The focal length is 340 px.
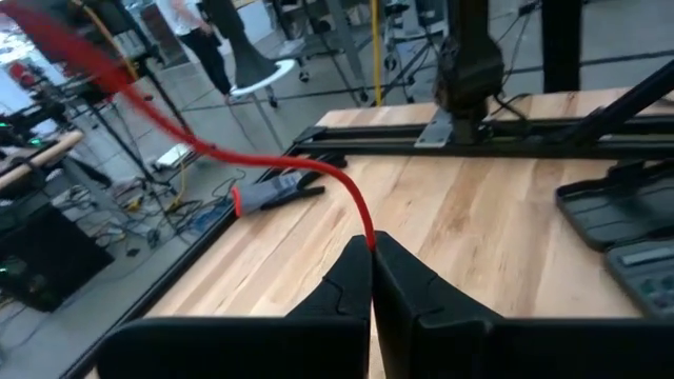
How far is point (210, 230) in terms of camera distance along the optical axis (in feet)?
2.008

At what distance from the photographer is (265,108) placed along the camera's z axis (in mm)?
3587

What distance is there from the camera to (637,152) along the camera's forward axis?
1.322 feet

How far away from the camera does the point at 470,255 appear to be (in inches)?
15.50

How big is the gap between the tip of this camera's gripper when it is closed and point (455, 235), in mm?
344

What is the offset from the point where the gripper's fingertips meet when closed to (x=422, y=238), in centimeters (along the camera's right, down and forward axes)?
(9.7, 4.0, 33.0)

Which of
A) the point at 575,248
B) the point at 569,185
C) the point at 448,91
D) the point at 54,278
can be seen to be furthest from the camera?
the point at 54,278

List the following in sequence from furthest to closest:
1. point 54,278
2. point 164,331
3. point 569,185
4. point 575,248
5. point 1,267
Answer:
1. point 54,278
2. point 1,267
3. point 569,185
4. point 575,248
5. point 164,331

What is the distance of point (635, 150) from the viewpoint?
404 mm

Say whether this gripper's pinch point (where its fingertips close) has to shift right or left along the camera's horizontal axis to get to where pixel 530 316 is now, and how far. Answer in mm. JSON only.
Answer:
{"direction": "right", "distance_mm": 169}

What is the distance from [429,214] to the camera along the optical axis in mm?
468

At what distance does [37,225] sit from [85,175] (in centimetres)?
46.8

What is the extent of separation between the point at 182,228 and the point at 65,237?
66.9 cm

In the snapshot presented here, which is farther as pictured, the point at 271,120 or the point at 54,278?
the point at 271,120

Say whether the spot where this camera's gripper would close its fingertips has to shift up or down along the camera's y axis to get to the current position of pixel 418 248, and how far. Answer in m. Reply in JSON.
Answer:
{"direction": "down", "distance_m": 0.052}

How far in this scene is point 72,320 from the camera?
1.935m

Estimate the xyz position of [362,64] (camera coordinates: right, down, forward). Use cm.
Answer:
(21.0, -116.4, 309.5)

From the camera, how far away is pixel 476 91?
0.462 m

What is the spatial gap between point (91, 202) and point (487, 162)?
9.881 feet

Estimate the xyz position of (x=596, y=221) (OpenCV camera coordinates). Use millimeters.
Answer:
(271, 30, 356)

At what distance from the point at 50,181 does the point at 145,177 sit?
0.669m

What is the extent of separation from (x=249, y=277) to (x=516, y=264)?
1.164ft

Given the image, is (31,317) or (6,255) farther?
(31,317)

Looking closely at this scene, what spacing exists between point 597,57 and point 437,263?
234.1cm

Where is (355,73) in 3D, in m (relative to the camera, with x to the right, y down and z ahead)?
(0.133, -1.015, 2.889)

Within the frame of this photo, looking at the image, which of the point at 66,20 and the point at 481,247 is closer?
the point at 481,247

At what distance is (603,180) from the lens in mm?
385
